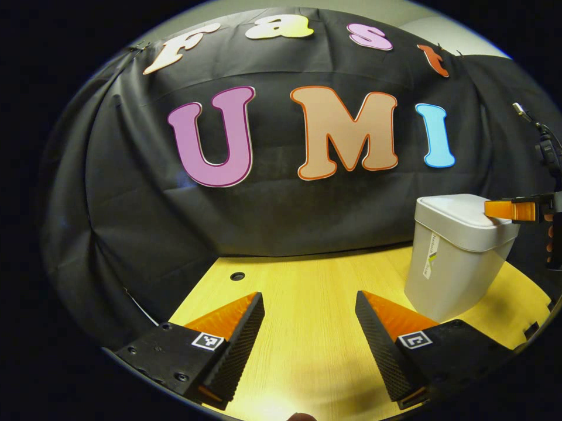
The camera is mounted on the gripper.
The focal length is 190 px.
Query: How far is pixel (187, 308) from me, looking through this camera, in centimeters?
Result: 40.4 centimeters
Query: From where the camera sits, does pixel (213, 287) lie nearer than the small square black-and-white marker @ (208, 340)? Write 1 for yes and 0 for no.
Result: 0
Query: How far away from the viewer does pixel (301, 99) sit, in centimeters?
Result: 40.5 centimeters
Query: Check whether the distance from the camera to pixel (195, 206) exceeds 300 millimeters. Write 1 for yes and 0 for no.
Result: 1
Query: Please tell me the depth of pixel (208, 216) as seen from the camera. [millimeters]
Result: 538 millimeters
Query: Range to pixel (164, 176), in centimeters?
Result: 48.2 centimeters
